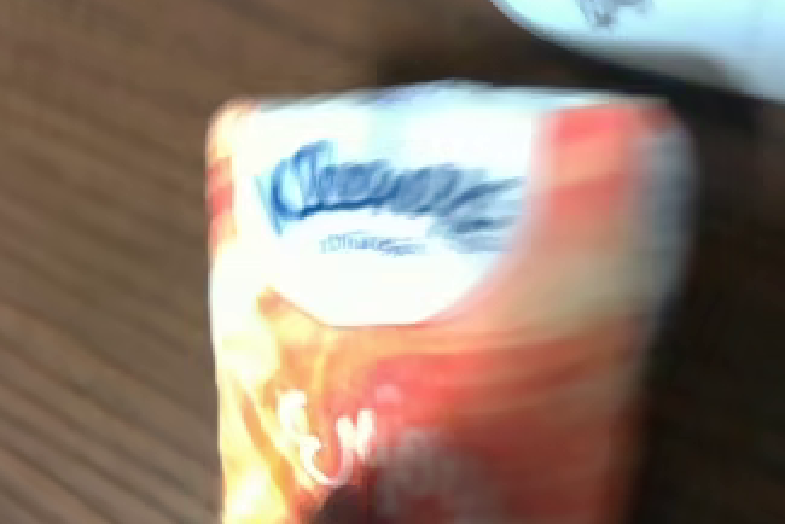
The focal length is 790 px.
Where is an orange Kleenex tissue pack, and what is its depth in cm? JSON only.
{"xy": [445, 237], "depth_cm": 7.7}
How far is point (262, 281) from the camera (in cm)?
8.5
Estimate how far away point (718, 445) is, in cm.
9.9
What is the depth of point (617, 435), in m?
0.08
